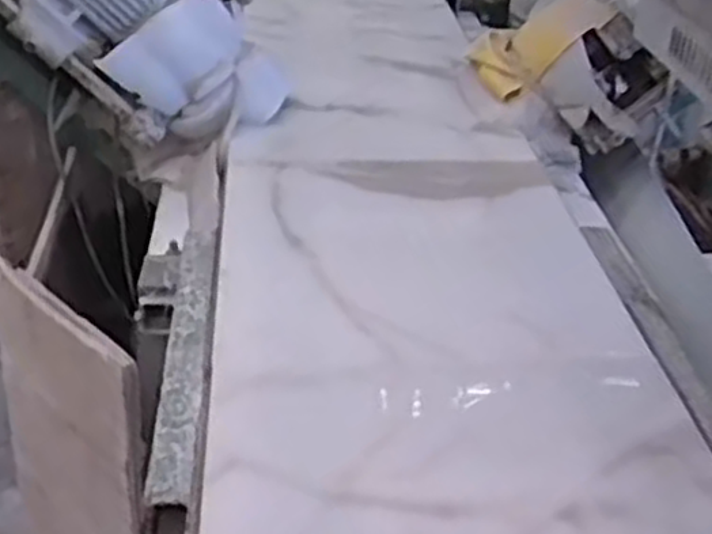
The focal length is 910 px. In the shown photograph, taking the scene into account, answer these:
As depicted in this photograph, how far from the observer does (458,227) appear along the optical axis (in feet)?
4.073

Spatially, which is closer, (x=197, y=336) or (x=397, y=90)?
(x=197, y=336)

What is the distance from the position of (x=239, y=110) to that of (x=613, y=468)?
79.1 cm

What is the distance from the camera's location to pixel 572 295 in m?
1.107

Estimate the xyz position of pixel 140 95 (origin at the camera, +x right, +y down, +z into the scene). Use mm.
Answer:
(-324, -257, 1349)

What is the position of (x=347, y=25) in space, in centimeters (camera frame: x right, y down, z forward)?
(-1.9, -49.4, 183.7)

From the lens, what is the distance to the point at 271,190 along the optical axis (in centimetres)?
120.9

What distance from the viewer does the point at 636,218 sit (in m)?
1.328

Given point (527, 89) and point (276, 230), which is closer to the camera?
point (276, 230)

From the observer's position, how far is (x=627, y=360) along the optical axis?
3.137 feet

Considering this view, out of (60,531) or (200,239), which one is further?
(60,531)

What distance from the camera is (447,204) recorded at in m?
1.241

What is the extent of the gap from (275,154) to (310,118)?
7.8cm

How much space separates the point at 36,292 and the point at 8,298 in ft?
0.198

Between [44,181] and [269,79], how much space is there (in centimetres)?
55.6

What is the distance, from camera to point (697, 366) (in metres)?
0.991

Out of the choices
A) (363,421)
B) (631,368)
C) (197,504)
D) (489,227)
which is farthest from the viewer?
(489,227)

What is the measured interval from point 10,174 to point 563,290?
3.490ft

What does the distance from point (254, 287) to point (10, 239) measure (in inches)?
34.93

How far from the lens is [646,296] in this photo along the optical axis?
1081 mm

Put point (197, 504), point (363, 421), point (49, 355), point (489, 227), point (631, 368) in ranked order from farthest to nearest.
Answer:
point (489, 227)
point (49, 355)
point (631, 368)
point (363, 421)
point (197, 504)

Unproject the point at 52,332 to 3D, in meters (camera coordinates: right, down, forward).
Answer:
(-0.365, 0.078, 1.093)

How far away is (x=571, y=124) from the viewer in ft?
4.654
